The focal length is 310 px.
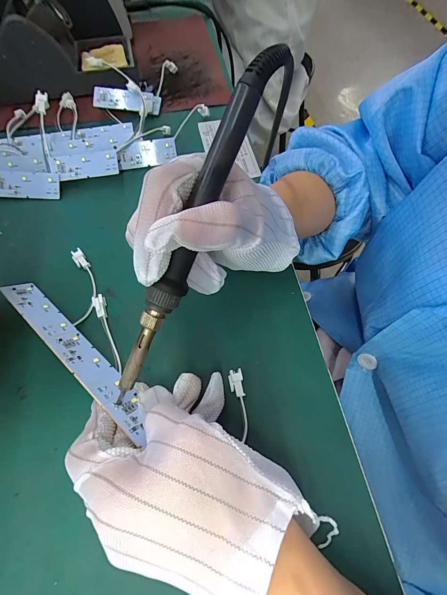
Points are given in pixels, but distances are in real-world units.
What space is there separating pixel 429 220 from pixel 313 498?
0.21 m

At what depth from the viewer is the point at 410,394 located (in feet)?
0.85

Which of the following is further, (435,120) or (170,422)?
(435,120)

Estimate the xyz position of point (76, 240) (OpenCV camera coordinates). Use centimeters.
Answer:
(-13.3, -5.2, 27.9)

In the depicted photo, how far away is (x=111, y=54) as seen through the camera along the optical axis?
38.6cm

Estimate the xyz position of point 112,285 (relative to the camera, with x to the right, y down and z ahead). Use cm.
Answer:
(-9.4, -1.1, 26.1)

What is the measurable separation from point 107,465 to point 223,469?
0.182 feet

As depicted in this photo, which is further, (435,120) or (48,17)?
(48,17)

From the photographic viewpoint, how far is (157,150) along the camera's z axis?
12.53 inches

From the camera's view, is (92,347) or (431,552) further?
(431,552)

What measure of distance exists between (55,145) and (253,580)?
379mm

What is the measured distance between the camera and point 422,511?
0.30 meters

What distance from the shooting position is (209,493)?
0.13m

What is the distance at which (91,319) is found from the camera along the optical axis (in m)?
0.24

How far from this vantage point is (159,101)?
1.192 feet

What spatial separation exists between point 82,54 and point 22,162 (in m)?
0.19

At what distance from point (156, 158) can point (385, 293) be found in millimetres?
262

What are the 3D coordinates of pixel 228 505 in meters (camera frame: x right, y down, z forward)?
(0.002, 0.084, 0.125)

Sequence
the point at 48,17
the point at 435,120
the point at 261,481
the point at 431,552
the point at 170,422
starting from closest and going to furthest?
1. the point at 261,481
2. the point at 170,422
3. the point at 435,120
4. the point at 431,552
5. the point at 48,17

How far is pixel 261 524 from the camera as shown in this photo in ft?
0.39

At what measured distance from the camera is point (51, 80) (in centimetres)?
36.9

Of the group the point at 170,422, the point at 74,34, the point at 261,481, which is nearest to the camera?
the point at 261,481

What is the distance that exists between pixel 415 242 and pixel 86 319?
26.1 centimetres
